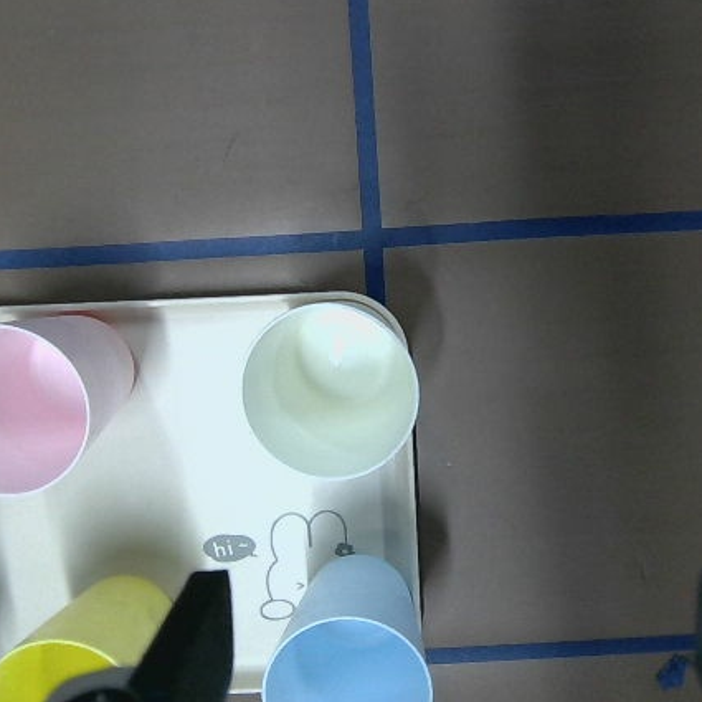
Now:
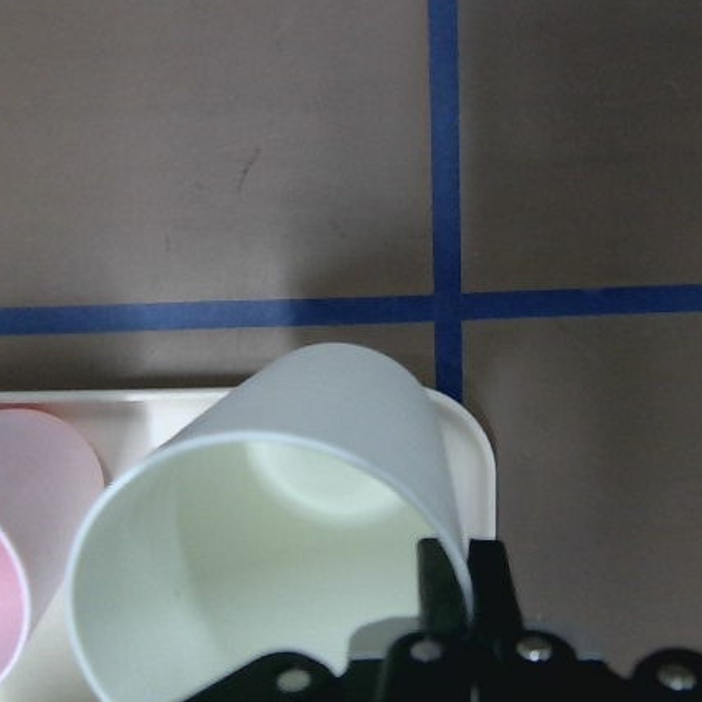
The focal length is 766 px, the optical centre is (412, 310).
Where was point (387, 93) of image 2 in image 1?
[324, 90]
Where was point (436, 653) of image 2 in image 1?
on the gripper
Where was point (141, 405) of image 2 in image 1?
[159, 310]
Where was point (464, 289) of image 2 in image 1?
[383, 226]
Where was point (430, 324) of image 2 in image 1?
[360, 251]
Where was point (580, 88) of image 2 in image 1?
[456, 83]
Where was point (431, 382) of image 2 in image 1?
[363, 291]
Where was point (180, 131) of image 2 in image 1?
[184, 120]
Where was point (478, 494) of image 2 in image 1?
[398, 371]
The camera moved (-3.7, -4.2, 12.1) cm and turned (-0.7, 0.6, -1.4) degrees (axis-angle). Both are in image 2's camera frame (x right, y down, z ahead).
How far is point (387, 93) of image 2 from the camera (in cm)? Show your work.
Match in image 1: (324, 90)
Lens distortion: small
Corrected for the turn = (324, 90) rotated by (0.7, -0.6, 1.4) degrees = (321, 77)
Shift in x = 321 − 387 = -66 px
Pixels from centre = 321 − 412 = -91 px
Depth = (focal length × move right − pixels from centre × move ahead) / shift = (766 × (-3.7) − (-91) × 12.1) / (-66) = (-2834.2 − (-1101.1)) / (-66) = -1733.1 / (-66) = 26.3 cm
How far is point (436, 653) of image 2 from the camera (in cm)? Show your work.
Match in image 1: it moves with the camera, so can't triangulate
Depth by eye ≈ 11.2 cm
